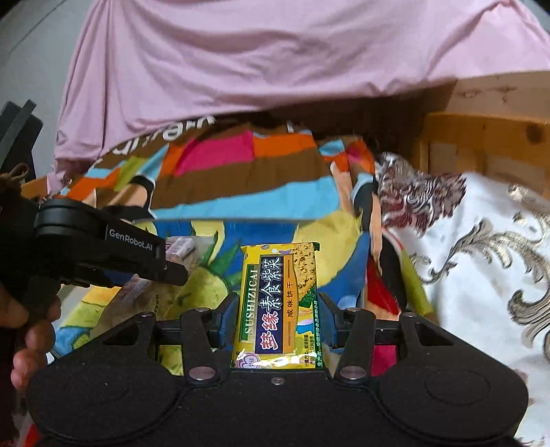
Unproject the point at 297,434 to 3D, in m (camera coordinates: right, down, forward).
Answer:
(0.004, 0.037, 0.038)

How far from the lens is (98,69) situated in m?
0.623

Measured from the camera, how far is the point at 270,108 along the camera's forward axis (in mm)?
483

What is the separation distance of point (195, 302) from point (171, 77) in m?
0.598

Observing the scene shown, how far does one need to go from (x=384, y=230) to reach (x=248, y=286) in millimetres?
177

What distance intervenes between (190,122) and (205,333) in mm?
547

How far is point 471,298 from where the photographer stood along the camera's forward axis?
139 millimetres

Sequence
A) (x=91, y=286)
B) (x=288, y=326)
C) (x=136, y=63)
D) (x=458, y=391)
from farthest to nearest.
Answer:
(x=136, y=63) → (x=91, y=286) → (x=288, y=326) → (x=458, y=391)

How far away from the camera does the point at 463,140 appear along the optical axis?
309 mm

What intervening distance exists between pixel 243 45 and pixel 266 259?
52.0cm

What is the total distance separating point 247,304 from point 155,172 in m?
0.409

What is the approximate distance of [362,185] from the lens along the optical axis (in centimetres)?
32.2

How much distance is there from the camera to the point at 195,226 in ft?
1.154

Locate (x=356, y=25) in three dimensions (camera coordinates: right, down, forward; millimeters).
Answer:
(148, -398, 345)

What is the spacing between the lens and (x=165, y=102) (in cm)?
54.5

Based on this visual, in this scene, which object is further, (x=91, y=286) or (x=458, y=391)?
(x=91, y=286)

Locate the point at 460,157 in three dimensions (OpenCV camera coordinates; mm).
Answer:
(304, -133, 335)

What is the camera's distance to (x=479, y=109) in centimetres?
26.7

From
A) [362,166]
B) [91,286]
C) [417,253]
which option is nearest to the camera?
[417,253]

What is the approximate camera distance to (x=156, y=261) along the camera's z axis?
0.459 feet

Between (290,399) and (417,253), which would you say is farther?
(417,253)

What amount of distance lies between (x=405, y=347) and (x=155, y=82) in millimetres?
786

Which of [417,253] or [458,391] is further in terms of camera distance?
[417,253]
